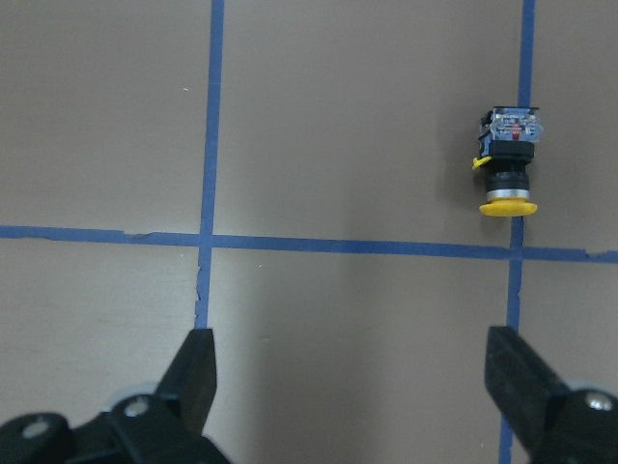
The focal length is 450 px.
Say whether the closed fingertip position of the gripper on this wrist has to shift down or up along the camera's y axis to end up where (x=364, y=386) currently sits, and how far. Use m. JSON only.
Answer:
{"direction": "down", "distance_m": 0.081}

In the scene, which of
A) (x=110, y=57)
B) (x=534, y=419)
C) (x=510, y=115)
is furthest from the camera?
(x=110, y=57)

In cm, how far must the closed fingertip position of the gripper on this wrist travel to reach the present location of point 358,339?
19.4

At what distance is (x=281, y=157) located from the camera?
13.65 inches

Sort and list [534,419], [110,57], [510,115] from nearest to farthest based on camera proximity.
1. [534,419]
2. [510,115]
3. [110,57]

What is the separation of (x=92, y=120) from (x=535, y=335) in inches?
14.92

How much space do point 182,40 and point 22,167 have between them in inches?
6.20

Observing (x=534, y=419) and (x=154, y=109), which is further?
(x=154, y=109)

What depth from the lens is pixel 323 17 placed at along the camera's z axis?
347mm

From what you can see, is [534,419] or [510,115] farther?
[510,115]

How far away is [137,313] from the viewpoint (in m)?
0.346

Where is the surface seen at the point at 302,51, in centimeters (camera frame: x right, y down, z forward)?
(-1.1, -13.7, 34.7)

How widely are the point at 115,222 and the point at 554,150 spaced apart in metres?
0.343

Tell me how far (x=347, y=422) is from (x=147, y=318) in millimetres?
173

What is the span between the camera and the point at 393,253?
1.140 ft

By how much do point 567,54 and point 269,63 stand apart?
9.06 inches

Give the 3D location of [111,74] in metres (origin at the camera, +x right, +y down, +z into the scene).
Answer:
(-0.158, -0.119, 0.346)

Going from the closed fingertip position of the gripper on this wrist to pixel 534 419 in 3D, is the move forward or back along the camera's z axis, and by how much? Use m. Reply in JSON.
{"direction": "back", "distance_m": 0.048}

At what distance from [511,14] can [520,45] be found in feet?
0.082

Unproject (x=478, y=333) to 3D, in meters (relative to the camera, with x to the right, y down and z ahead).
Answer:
(0.124, 0.080, 0.347)

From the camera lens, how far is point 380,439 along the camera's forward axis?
347 mm

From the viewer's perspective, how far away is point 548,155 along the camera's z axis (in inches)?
13.75

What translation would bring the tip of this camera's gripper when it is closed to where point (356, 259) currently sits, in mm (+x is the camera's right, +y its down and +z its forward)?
(19, -16, 188)

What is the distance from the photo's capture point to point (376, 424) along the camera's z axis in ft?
1.138

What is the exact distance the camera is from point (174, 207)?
13.64 inches

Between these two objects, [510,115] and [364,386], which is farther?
[364,386]

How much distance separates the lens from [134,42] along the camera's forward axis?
34.6cm
